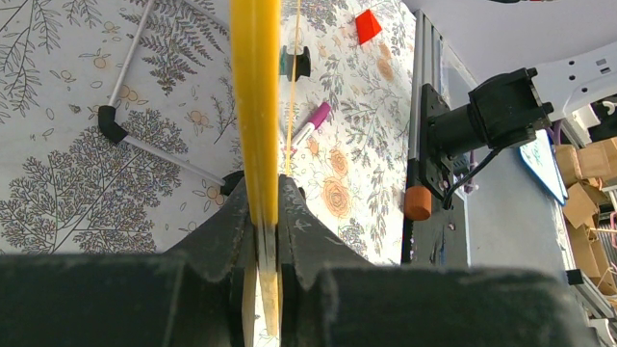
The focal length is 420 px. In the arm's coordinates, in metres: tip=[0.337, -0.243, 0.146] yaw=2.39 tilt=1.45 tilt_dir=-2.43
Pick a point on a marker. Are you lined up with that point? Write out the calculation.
Marker: pixel (316, 120)
Spot straight below the gripper: (114, 260)
Offset right in the picture ≈ 0.173 m
Offset up in the picture ≈ 0.167 m
Picture right, in the arm's axes = (cos(yaw), sin(yaw)) = (cos(2.39), sin(2.39)) = (-0.731, 0.683)
Picture up, in the arm's axes = (-sin(yaw), cos(yaw)) = (-0.683, -0.731)
Move = offset right · picture right + offset up · picture up = 0.173 · (-0.731, 0.683) + 0.167 · (-0.683, -0.731) = (-0.241, -0.004) m
Target = tip + move = (0.337, -0.243) + (-0.241, -0.004) = (0.096, -0.247) m
Length of the move = √((-0.241)² + (-0.004)²) = 0.241 m
Lined up (within 0.02 m)? 0.241 ≥ 0.02, so no
